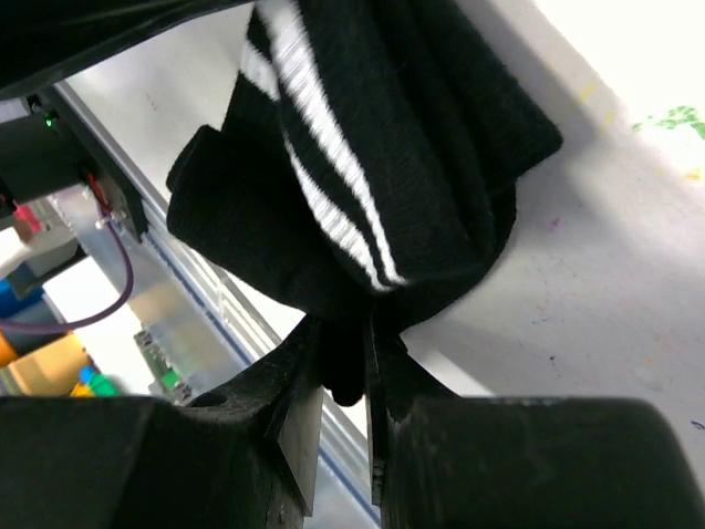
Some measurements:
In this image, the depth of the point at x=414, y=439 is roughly 35 millimeters.
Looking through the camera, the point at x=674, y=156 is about 67 millimeters away.
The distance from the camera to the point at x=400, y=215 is 90 millimeters.
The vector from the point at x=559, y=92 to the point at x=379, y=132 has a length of 33 millimeters.
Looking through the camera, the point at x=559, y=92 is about 75 millimeters away.
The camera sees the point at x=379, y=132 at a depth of 86 millimeters.
